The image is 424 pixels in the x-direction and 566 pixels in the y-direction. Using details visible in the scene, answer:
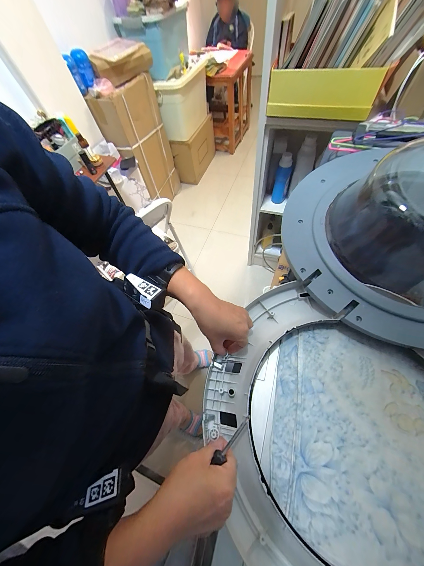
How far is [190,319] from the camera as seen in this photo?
1.279 metres

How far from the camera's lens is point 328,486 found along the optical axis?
0.291m

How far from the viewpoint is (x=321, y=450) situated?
0.312m

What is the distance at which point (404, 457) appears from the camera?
0.973 ft

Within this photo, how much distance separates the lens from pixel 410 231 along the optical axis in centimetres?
29.8

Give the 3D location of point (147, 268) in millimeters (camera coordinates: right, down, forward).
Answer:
(-98, -22, 309)

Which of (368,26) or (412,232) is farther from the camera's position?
(368,26)

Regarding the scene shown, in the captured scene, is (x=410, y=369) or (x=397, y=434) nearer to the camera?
(x=397, y=434)

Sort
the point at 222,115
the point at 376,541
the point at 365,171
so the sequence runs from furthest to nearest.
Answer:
the point at 222,115 > the point at 365,171 > the point at 376,541

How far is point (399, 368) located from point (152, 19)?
1.852 m

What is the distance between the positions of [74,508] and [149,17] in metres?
1.869

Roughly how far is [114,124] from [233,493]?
1.574 m

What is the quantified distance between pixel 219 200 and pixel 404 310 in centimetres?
166.1

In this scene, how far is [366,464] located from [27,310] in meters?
0.460

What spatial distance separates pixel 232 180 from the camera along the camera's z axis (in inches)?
68.14

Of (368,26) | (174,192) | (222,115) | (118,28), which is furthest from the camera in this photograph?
(222,115)

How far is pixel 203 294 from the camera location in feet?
1.016

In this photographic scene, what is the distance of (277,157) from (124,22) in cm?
121.2

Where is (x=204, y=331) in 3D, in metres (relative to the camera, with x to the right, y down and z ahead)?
(-0.012, 0.076, 0.317)

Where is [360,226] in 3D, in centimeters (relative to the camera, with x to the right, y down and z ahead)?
(28.2, -10.8, 38.3)

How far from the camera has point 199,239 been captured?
1688 millimetres

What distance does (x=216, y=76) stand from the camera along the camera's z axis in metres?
1.539

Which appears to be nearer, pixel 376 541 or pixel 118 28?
pixel 376 541
